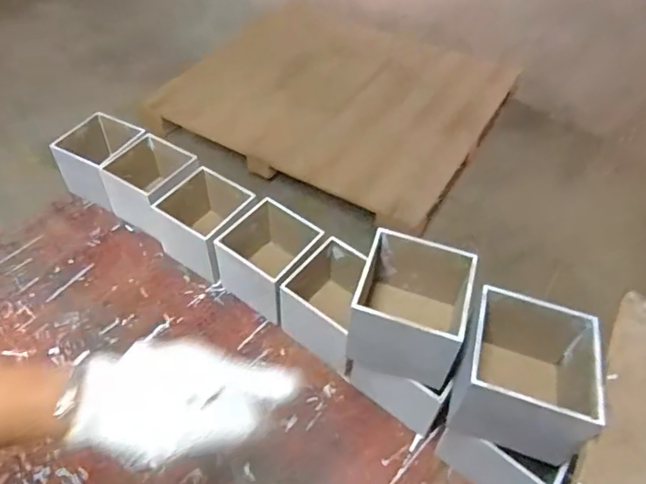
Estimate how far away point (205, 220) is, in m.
0.740
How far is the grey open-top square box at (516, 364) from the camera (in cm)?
51.9
